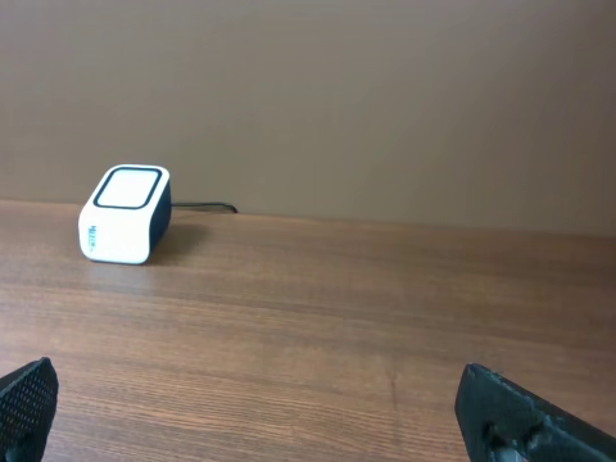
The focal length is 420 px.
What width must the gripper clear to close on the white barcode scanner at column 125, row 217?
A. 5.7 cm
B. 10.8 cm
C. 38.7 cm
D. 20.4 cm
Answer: B
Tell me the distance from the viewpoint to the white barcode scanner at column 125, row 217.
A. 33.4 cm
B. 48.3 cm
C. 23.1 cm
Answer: B
